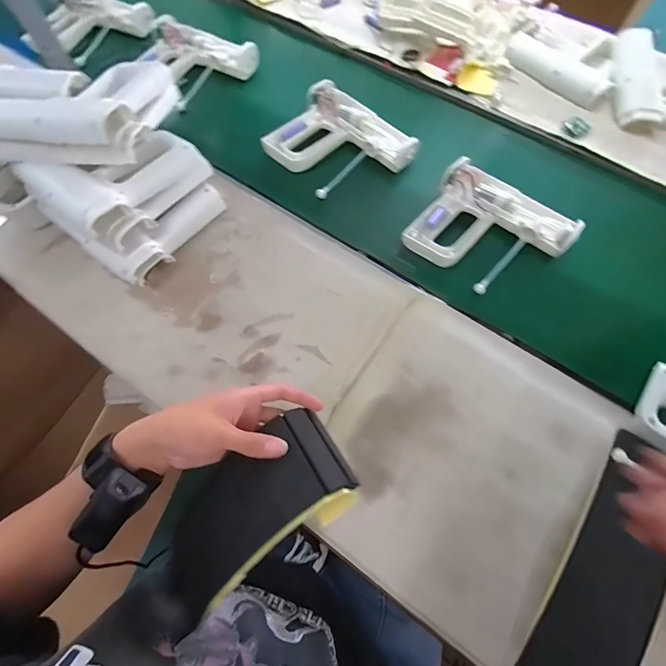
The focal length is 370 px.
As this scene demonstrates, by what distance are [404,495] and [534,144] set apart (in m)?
0.661

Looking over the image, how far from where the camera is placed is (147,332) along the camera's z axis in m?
0.526

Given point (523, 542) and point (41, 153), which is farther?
point (41, 153)

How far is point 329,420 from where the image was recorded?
1.540 ft

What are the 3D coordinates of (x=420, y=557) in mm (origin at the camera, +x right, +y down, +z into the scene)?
(95, 245, 403)

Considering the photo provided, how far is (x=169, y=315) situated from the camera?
53.2cm

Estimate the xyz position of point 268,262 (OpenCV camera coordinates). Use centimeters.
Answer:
(-9.8, -10.7, 56.1)

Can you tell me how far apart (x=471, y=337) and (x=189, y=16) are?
1.506 meters

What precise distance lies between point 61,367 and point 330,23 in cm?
121.0

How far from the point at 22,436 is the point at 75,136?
1.104m

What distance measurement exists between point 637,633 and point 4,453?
149.3cm

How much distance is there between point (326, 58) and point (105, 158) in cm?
54.2

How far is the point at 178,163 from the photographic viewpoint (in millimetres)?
506

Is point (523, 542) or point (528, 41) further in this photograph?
point (528, 41)

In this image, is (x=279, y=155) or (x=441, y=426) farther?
(x=279, y=155)

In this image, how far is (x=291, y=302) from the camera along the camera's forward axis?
54.2 centimetres

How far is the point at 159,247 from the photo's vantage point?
1.705ft

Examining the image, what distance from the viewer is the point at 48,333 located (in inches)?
42.15

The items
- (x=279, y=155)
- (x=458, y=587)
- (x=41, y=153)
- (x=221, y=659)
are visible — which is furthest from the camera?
(x=279, y=155)

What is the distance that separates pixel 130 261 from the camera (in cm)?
49.5

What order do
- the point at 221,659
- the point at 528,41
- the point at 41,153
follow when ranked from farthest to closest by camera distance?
the point at 528,41
the point at 41,153
the point at 221,659

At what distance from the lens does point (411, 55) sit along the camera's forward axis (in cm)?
74.3

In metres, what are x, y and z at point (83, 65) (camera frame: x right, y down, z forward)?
(-0.516, -0.555, 0.763)
